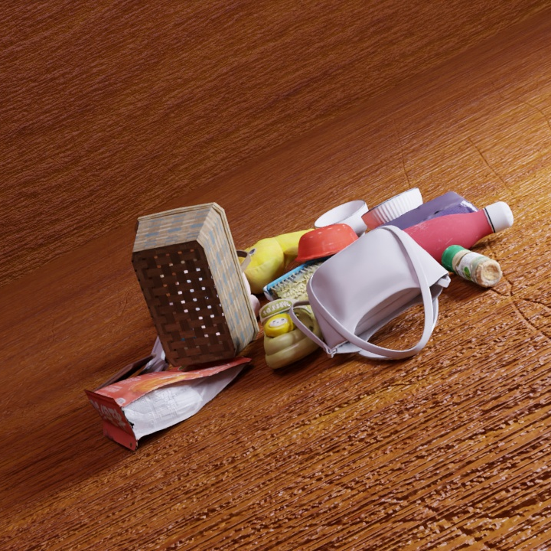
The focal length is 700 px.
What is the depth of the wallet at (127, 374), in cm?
118.1
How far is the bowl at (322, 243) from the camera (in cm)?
127.4
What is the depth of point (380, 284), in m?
0.92
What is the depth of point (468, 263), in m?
0.98
